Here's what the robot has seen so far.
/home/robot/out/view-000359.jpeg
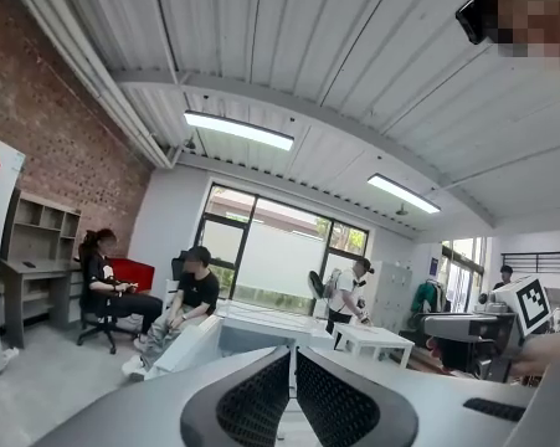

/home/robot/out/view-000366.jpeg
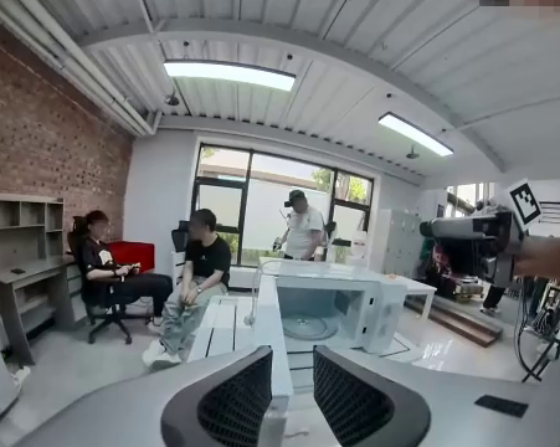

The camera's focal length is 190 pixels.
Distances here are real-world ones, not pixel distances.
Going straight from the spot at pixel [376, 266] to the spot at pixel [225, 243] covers 3.02 m.
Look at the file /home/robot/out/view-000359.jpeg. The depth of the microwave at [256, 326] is 0.60 m.
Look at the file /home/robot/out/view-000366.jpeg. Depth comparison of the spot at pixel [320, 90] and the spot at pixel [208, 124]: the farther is the spot at pixel [208, 124].
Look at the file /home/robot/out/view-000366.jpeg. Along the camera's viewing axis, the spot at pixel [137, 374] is 0.96 m out.
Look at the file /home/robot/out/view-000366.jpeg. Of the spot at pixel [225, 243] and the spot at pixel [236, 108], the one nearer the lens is the spot at pixel [225, 243].
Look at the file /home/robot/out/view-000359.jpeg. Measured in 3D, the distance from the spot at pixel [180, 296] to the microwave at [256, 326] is 1.61 m.
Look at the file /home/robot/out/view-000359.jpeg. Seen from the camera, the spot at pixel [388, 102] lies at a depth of 1.50 m.
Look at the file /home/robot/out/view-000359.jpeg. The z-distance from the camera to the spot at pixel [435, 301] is 3.35 m.
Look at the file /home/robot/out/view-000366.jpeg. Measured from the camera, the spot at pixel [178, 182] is 3.07 m away.
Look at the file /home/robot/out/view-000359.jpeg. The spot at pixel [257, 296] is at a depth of 3.56 m.
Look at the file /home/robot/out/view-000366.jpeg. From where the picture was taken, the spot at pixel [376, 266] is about 3.42 m away.
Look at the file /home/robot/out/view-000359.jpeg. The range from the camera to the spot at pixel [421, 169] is 1.93 m.
